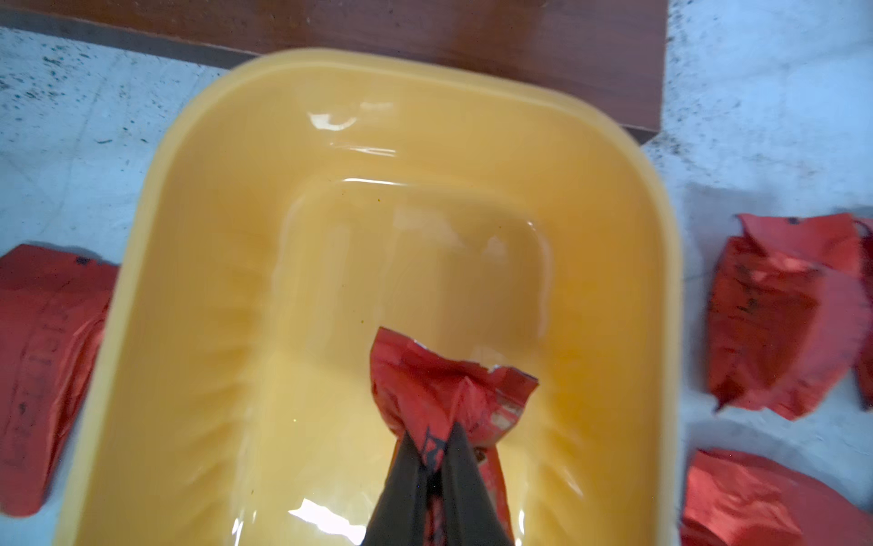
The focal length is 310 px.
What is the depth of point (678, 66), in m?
0.179
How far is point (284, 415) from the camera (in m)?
0.143
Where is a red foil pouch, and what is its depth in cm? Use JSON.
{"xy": [789, 304], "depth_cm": 13.4}
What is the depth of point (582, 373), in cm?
12.8
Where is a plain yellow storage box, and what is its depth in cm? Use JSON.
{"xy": [362, 192], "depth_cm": 15.5}
